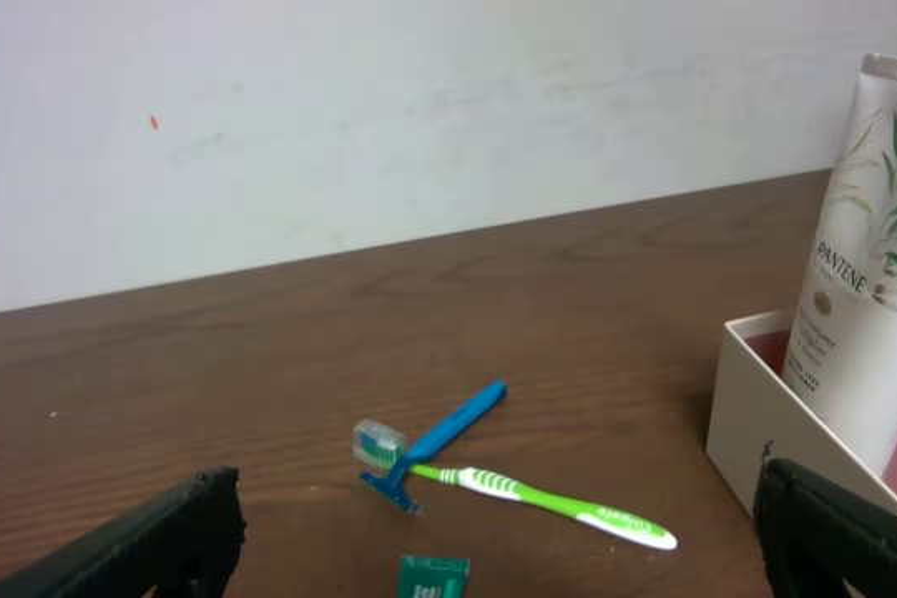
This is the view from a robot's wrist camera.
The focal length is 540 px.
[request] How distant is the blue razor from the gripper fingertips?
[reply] 250 mm
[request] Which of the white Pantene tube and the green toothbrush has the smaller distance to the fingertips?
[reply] the white Pantene tube
